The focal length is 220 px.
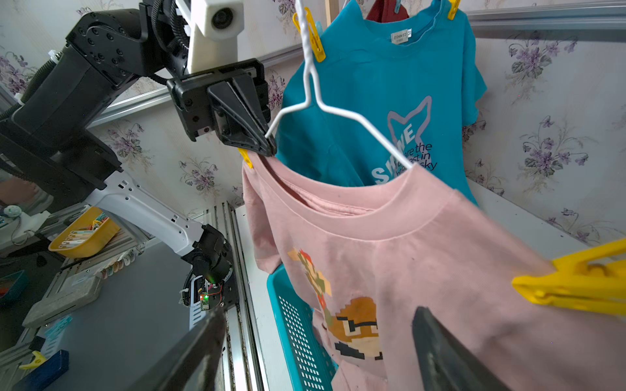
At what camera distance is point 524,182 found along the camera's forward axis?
56.5 cm

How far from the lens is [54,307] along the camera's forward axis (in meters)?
0.60

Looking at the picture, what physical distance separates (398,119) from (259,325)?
19.27 inches

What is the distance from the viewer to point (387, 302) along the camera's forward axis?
0.583 feet

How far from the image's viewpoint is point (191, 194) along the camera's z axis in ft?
2.55

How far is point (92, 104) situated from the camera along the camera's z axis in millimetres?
285

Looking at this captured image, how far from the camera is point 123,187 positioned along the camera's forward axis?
1.314 ft

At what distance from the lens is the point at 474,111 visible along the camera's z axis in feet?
1.60

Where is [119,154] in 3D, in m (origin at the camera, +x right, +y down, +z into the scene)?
(-0.571, -0.108, 0.637)

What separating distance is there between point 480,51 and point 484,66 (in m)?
0.04

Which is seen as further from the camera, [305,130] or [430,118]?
[430,118]

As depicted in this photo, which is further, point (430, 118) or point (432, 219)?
point (430, 118)

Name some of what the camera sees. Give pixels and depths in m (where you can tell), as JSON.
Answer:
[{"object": "pin", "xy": [576, 284]}, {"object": "small yellow clothespin", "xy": [246, 157], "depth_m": 0.266}]

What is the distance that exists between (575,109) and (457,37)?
289 mm

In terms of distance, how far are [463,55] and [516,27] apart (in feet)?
0.49

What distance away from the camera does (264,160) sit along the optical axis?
238 millimetres

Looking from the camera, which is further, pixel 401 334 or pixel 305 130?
pixel 305 130

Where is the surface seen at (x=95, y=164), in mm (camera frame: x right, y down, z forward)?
(-372, -47, 370)
